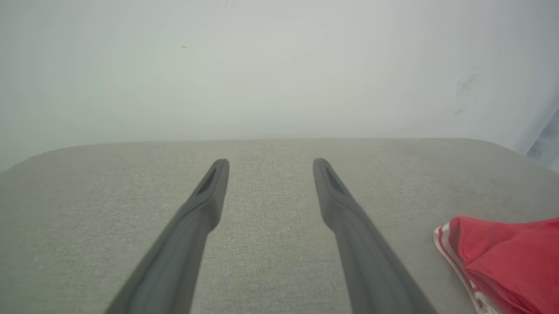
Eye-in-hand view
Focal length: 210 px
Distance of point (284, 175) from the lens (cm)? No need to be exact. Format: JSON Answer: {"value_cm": 33}
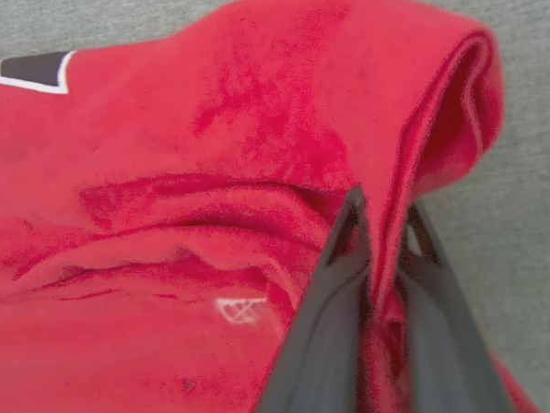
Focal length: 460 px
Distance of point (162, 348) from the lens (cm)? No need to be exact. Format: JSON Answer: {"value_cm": 17}
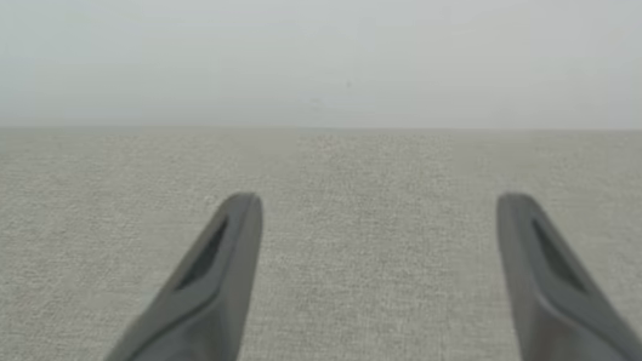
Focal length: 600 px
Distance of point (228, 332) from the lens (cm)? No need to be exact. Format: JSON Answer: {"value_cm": 9}
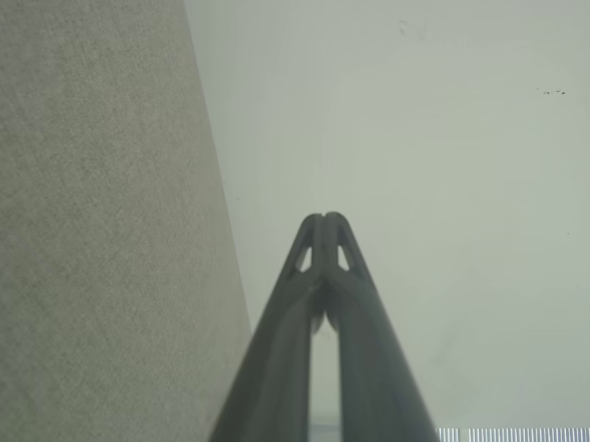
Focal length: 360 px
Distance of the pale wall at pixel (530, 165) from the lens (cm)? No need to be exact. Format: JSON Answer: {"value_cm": 53}
